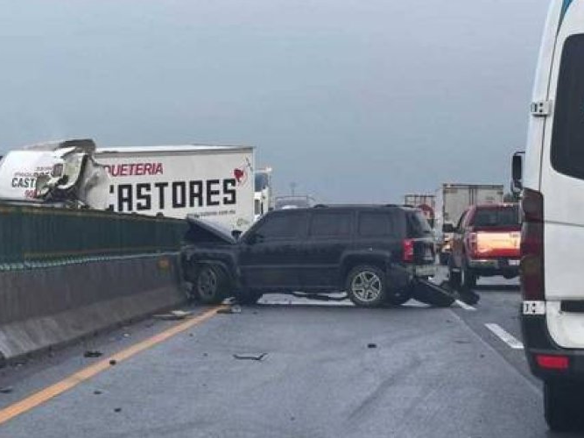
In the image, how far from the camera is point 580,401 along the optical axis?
7.15 metres

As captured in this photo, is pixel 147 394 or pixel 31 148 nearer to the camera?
pixel 147 394

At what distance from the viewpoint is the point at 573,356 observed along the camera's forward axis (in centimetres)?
600

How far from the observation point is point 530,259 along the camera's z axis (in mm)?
6108

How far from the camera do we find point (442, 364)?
10.9 meters

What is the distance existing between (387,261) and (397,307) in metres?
1.00

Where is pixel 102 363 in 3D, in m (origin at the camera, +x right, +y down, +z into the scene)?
(-1.89, 1.45, 10.54)

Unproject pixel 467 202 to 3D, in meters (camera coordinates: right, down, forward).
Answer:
(7.56, -0.70, 45.62)

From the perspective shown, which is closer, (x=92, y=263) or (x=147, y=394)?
(x=147, y=394)

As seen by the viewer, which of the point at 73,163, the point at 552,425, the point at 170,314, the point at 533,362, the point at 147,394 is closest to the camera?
the point at 533,362

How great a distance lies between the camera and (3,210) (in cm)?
1134

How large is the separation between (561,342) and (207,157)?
77.9 ft

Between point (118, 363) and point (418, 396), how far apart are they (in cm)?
330

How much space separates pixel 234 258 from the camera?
19056 millimetres

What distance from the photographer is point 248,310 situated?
58.7 ft

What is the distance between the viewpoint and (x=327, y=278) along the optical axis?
18.6m

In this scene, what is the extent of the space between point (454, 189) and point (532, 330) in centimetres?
3994

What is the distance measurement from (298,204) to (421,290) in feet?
66.0

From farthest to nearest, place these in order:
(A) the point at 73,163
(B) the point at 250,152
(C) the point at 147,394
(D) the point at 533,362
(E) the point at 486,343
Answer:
(B) the point at 250,152, (A) the point at 73,163, (E) the point at 486,343, (C) the point at 147,394, (D) the point at 533,362

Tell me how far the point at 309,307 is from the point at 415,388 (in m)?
9.78

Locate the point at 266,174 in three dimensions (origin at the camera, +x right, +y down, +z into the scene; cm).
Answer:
(-100, -174, 4159)

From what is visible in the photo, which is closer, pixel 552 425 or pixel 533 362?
pixel 533 362

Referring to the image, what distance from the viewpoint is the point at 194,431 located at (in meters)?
7.30
